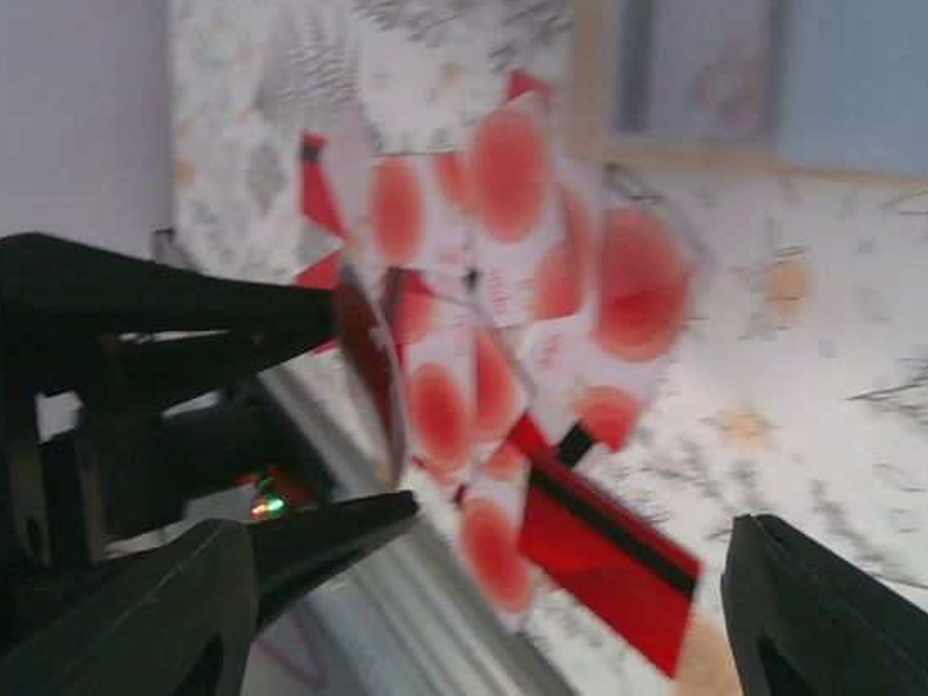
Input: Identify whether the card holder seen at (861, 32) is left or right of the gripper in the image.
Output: Right!
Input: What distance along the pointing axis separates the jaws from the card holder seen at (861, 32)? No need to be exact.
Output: Still 4 inches.
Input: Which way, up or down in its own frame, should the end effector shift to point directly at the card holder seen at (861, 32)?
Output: You'd move up.
